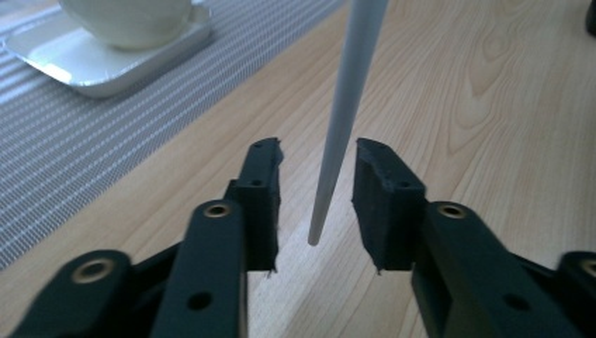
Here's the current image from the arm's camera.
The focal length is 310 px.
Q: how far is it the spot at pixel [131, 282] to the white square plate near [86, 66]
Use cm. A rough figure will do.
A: 29 centimeters
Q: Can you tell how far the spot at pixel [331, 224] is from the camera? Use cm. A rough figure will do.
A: 17 centimeters
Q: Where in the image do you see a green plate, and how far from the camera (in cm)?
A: This photo doesn't show any green plate.
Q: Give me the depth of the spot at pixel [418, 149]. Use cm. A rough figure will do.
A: 20 centimeters
